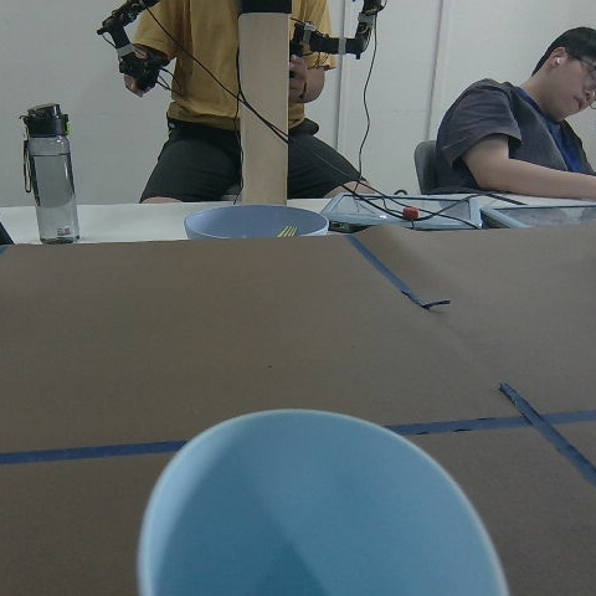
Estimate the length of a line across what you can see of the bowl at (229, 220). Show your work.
Real size ≈ 19.8 cm
Edges: (184, 223), (325, 219)
Size in the image = √((325 − 184)² + (223 − 219)²) = 141 px
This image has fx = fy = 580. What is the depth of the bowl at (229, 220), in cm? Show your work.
Depth = focal length × real size / size in the image = 580 × 19.8 / 141 = 81.4 cm
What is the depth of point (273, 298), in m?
0.507
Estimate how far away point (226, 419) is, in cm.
33.5
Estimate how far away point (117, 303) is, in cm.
49.8
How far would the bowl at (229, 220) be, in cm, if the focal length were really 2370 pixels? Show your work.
Depth = focal length × real size / size in the image = 2370 × 19.8 / 141 = 332.8 cm
